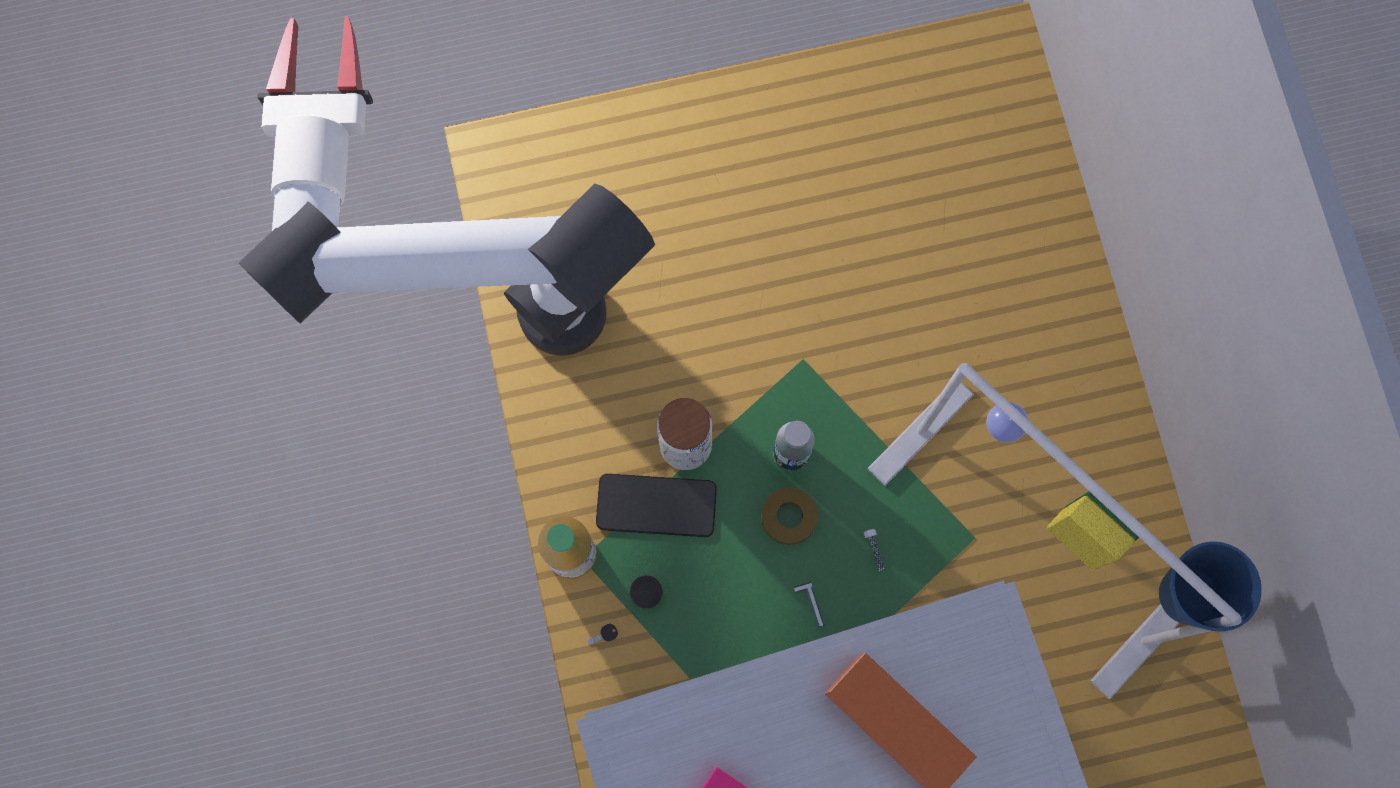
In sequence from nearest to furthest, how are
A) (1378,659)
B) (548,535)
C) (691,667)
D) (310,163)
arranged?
(1378,659), (310,163), (548,535), (691,667)

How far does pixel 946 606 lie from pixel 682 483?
64.8 cm

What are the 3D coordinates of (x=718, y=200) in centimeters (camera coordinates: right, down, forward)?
(2.4, -24.8, 198.0)

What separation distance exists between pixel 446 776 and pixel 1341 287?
1860 millimetres

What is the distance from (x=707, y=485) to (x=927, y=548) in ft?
0.911

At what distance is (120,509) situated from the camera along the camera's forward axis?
2.827m

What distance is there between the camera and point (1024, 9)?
203.8cm

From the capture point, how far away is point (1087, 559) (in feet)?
5.375

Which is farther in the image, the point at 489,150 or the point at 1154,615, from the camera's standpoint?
the point at 489,150

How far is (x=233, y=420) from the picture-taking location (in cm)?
286.3

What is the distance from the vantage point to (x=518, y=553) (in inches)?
110.49

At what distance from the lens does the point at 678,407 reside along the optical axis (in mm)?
1777

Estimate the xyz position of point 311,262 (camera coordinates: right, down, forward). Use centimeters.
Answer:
(-37.9, -12.8, 151.0)

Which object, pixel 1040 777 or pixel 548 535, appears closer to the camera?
pixel 1040 777

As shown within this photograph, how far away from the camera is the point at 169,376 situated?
2882mm

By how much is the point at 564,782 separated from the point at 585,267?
1.512 meters

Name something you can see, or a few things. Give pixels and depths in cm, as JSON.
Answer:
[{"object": "block", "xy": [900, 724], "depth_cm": 121.3}]

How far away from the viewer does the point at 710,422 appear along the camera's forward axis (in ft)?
5.878
